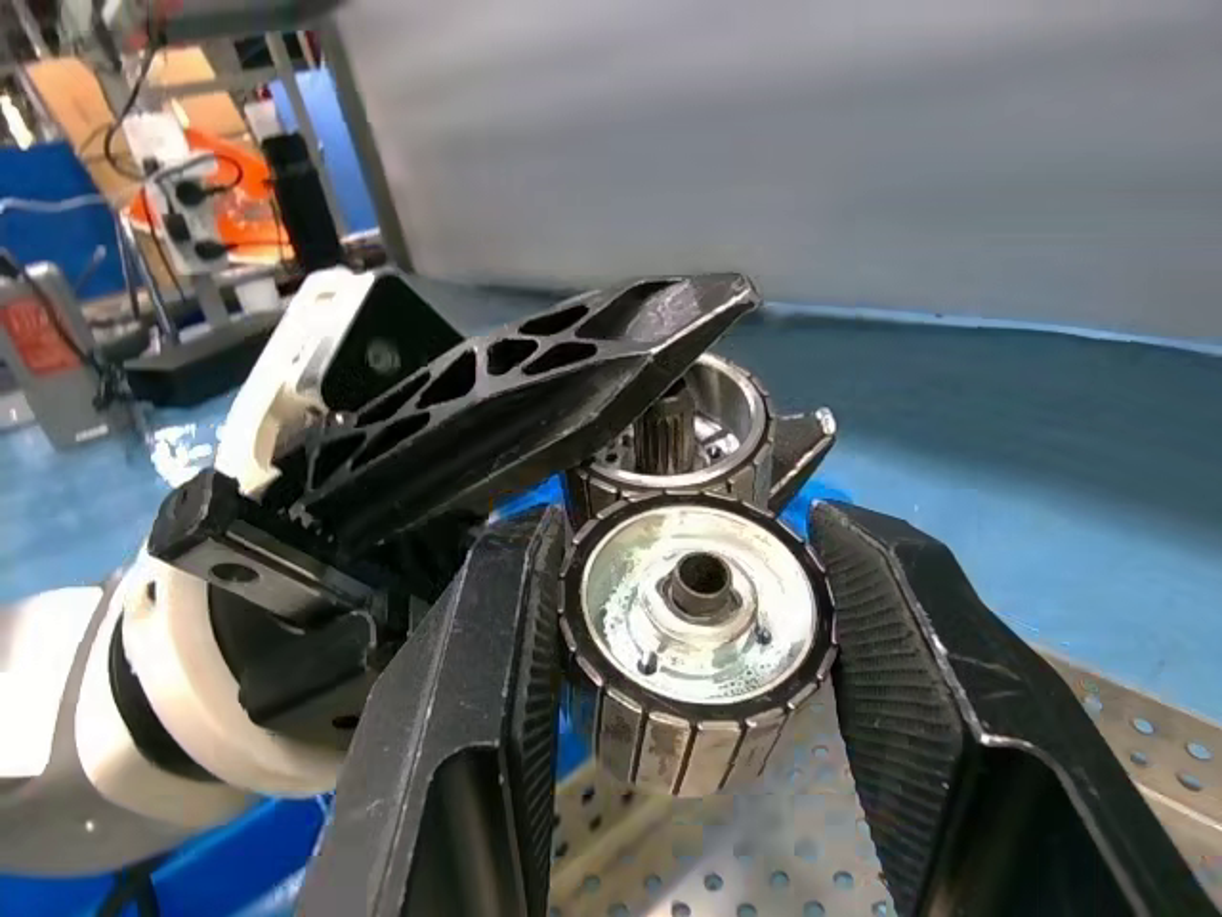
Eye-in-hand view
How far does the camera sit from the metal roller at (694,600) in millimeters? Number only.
84
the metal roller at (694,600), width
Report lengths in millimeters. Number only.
30
